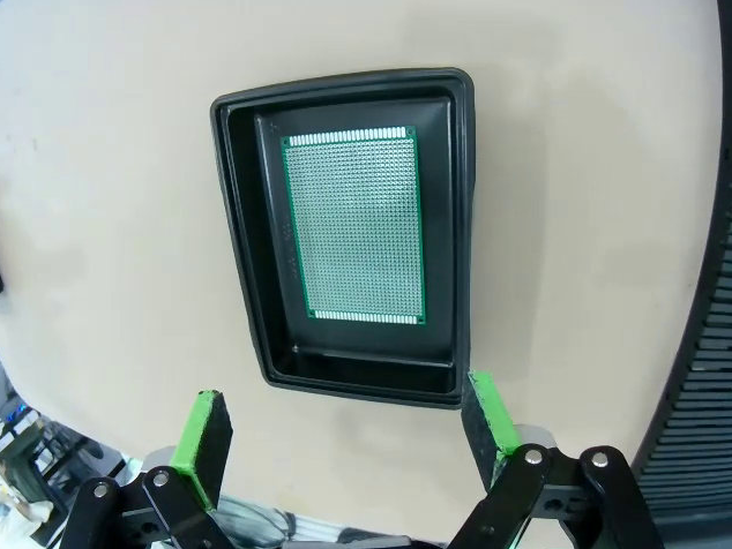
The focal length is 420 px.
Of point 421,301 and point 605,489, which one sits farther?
point 421,301

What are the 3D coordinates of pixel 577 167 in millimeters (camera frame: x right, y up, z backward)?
(112, 57, -196)

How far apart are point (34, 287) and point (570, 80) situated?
21.46 inches

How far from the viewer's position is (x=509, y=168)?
208 millimetres

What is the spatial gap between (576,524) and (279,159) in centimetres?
22.9

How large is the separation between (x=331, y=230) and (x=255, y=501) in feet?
1.097

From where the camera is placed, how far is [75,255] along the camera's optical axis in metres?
0.332

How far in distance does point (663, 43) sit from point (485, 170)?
0.127 m

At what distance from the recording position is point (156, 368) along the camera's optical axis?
0.357 meters

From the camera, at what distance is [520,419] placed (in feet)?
0.879

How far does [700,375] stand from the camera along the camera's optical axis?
0.196m

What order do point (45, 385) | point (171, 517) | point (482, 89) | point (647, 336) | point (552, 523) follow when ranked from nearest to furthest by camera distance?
1. point (171, 517)
2. point (482, 89)
3. point (647, 336)
4. point (552, 523)
5. point (45, 385)

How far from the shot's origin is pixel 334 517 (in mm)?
376

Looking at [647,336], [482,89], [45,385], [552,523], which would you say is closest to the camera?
[482,89]

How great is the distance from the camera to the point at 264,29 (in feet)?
0.691

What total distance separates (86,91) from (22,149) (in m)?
0.131

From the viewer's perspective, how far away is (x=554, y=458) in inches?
3.71

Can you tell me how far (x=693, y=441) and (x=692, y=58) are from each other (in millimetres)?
249

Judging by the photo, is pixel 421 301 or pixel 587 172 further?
pixel 421 301

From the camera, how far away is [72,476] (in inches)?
93.43

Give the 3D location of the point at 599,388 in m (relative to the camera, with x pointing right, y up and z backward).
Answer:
(0.156, -0.075, -0.242)

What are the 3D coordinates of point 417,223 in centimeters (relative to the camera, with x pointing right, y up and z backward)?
(2.9, 2.9, -23.2)

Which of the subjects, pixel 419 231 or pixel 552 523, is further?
pixel 552 523
